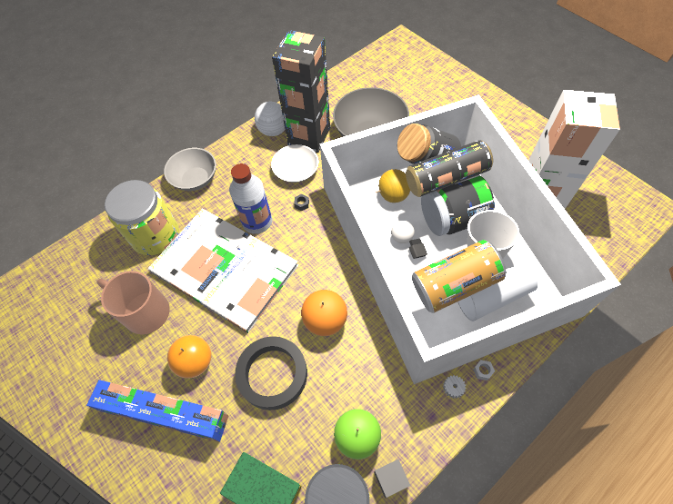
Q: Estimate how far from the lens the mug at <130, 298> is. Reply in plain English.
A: About 783 mm from the camera.
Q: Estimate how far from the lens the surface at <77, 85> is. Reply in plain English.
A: About 2075 mm from the camera.
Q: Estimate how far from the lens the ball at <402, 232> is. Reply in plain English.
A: About 794 mm from the camera.
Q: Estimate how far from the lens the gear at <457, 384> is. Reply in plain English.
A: About 693 mm from the camera.
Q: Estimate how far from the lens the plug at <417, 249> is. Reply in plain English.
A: About 794 mm from the camera.
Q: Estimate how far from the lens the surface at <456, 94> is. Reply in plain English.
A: About 1003 mm from the camera.
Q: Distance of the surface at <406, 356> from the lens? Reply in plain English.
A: The camera is 690 mm from the surface at <406, 356>.
